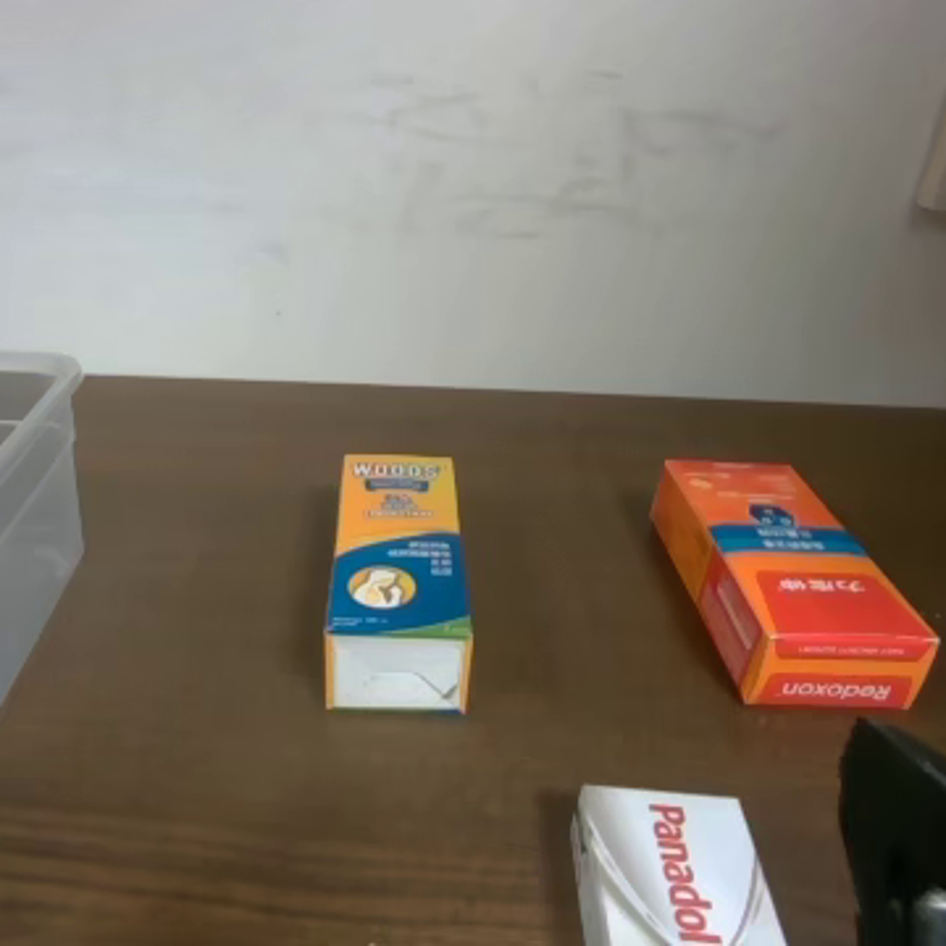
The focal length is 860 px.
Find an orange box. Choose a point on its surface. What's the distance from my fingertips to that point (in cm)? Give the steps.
Where the fingertips would meet: at (360, 783), depth ≈ 9.5 cm
Orange box: at (823, 634), depth ≈ 32.6 cm
Ahead = object depth - fingertip depth = 32.6 - 9.5 = 23.1 cm
Right of the fingertips ≈ 17.8 cm
Down from the fingertips ≈ 2.8 cm
Straight-line distance = sqrt(ahead^2 + right^2 + down^2) = sqrt(23.1^2 + 17.8^2 + 2.8^2) = 29.3 cm
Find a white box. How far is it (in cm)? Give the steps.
Location: (671, 881)
Opposite edges: (576, 865), (760, 865)
Size in pixels = 760 - 576 = 184 px
Actual size ≈ 5.3 cm
Distance from the camera = focal length * actual size / size in pixels = 860 * 5.3 / 184 = 24.8 cm
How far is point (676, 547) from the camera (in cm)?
42.3
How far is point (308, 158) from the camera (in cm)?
56.3
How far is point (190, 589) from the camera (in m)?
0.405
